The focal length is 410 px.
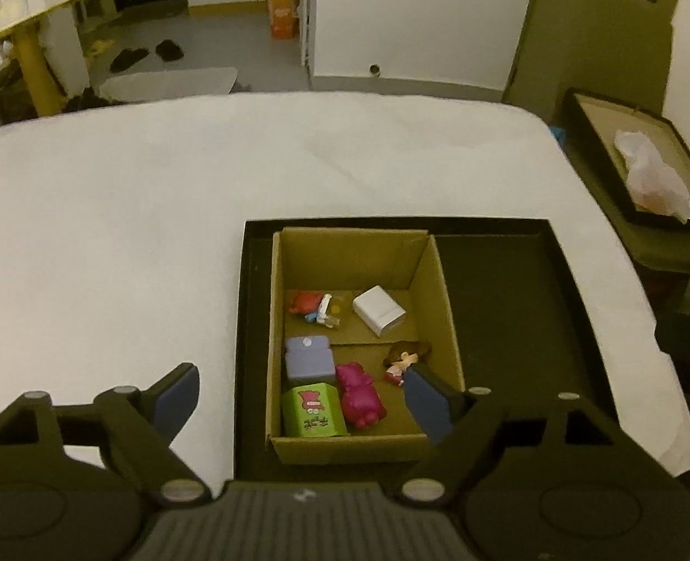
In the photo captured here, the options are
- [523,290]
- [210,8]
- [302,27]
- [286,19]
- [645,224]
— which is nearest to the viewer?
[523,290]

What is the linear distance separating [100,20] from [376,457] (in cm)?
321.2

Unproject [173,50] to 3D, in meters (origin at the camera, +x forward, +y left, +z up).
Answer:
(1.712, 0.838, 1.166)

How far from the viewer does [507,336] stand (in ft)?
1.44

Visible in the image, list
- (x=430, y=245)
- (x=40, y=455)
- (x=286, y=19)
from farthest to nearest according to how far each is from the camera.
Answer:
(x=286, y=19)
(x=430, y=245)
(x=40, y=455)

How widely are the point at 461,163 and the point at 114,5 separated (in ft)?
10.00

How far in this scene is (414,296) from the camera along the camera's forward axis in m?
0.43

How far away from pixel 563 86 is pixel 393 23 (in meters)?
0.90

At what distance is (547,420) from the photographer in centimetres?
8.2

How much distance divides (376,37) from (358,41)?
73 mm

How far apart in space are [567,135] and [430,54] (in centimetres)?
98.6

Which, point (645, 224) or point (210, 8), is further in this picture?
point (210, 8)

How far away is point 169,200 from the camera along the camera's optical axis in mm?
519

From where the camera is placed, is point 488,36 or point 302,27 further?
point 302,27

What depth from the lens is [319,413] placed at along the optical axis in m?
0.32

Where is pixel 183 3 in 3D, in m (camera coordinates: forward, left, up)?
(2.264, 1.094, 1.967)

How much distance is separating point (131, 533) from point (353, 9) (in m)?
1.66

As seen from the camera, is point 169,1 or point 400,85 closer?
point 400,85

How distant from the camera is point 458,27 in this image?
140.2 cm

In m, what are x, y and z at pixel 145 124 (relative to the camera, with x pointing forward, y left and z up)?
(0.630, 0.349, 0.279)

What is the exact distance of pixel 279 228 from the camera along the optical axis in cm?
47.6

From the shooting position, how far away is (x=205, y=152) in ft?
1.93

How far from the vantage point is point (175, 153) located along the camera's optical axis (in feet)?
1.91
